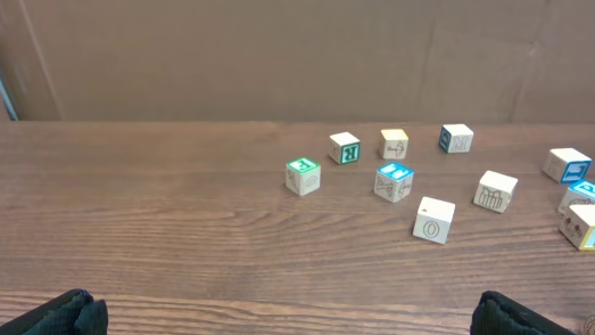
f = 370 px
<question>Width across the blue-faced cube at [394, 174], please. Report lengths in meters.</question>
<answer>approximately 0.04 m</answer>
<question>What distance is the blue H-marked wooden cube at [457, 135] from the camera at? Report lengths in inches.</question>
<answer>approximately 19 in</answer>
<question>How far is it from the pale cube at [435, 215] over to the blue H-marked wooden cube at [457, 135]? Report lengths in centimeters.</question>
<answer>approximately 19 cm</answer>
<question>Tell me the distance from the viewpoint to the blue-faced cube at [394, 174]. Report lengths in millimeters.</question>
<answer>approximately 403 mm</answer>
